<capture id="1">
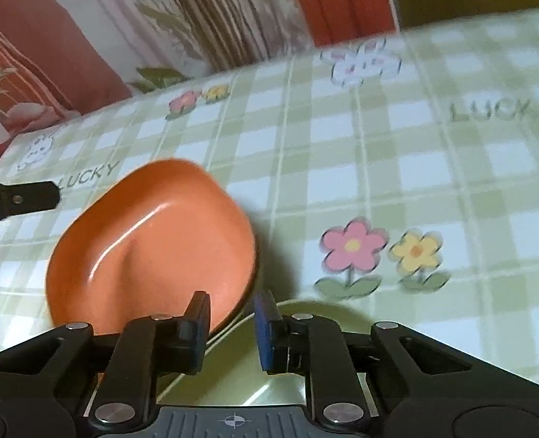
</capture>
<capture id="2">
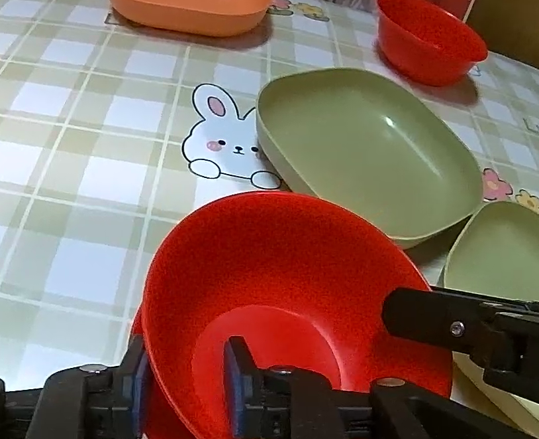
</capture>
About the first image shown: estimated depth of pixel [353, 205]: 260 mm
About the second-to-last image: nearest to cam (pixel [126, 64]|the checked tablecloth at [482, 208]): The checked tablecloth at [482, 208]
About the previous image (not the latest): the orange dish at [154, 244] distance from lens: 273 mm
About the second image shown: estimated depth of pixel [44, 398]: 83 mm
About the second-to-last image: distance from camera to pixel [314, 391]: 65 mm
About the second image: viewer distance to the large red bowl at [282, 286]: 213 mm
